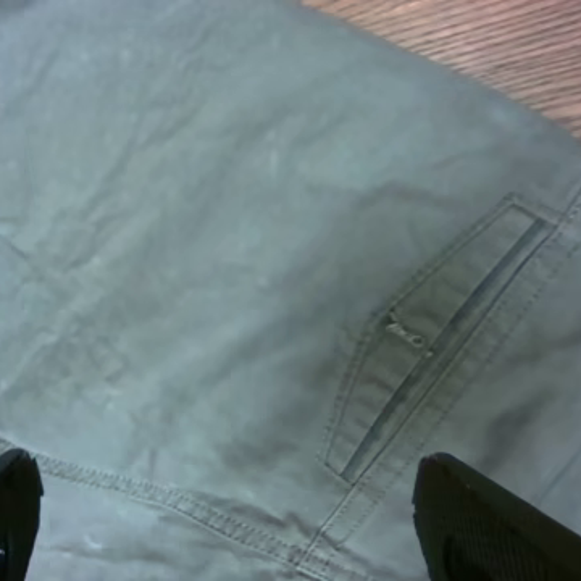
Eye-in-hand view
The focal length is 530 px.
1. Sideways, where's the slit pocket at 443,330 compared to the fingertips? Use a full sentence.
The lateral move that lines the hand up with the slit pocket at 443,330 is 8.8 centimetres right.
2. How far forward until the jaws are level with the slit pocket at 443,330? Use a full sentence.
Measured along the approach axis, the fingertips are short of the slit pocket at 443,330 by 11.6 centimetres.
